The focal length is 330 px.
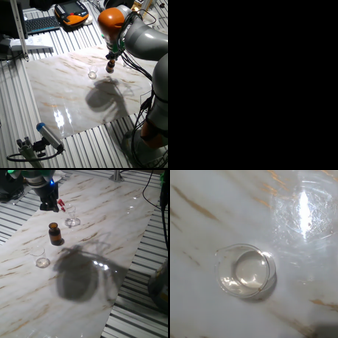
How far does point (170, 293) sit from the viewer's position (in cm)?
45.1

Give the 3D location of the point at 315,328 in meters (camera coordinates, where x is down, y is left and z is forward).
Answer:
(0.096, -0.078, 0.418)

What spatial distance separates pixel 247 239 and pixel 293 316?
0.115 meters

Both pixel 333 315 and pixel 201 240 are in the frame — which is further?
pixel 201 240

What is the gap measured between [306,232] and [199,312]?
0.172 metres

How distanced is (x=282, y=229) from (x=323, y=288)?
9.3cm

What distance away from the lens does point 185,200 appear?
1.476ft

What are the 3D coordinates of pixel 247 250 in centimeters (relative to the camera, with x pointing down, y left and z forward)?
(-0.4, 0.9, 43.4)

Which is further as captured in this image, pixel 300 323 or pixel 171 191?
pixel 171 191

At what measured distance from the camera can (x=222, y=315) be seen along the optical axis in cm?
43.9

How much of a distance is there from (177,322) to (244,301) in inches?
3.54

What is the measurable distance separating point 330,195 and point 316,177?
3.0 centimetres

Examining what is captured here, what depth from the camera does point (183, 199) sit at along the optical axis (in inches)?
17.73

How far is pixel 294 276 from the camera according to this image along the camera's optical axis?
0.424m

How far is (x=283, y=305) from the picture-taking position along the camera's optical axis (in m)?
0.425

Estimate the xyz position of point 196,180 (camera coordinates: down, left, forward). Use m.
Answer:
(-0.094, 0.072, 0.448)

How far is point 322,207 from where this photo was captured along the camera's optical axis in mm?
419

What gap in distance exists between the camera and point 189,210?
1.473 ft

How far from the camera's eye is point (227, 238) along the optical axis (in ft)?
1.443

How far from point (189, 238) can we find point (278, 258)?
0.116 meters

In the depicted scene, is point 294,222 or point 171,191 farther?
point 171,191
